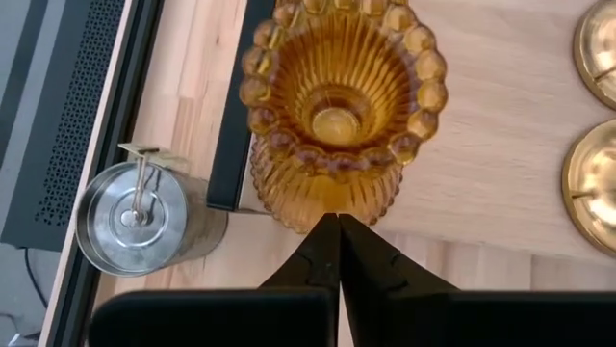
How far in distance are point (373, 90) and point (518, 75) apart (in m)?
0.104

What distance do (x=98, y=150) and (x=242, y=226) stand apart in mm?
149

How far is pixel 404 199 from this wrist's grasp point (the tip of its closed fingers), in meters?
0.049

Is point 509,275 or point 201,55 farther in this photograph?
point 201,55

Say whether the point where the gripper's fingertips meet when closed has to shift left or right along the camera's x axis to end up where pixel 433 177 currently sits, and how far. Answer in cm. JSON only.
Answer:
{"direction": "right", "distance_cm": 4.7}

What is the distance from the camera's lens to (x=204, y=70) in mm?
311

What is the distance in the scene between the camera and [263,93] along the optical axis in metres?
0.083

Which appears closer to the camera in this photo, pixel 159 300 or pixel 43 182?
pixel 159 300

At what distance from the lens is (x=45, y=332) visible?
267 mm

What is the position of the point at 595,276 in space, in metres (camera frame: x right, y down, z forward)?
(0.255, 0.089, 0.277)

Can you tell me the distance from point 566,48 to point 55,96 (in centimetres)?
62.9

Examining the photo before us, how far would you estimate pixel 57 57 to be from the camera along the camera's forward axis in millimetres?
496

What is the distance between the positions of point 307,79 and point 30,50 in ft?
5.472

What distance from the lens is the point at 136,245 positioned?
8.03 inches

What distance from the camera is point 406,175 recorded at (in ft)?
0.479

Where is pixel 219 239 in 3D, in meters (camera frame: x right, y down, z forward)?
(-0.082, 0.057, 0.282)

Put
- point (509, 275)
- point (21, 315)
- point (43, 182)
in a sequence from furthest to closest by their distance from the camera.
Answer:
point (21, 315)
point (43, 182)
point (509, 275)

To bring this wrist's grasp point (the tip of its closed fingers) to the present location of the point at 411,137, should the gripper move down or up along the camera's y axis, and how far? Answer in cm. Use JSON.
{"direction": "up", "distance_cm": 2.9}

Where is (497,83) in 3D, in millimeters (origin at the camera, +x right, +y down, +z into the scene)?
(91, -46, 151)

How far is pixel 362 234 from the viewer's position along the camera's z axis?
87 millimetres

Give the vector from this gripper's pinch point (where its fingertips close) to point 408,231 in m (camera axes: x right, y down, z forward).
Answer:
(0.035, 0.006, 0.033)

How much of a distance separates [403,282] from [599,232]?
13.1cm

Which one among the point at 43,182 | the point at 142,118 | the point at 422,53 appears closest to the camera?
the point at 422,53

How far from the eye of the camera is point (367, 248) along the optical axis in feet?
0.254

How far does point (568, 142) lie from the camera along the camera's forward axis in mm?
146

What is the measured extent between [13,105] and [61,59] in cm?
104.0

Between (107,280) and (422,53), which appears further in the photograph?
(107,280)
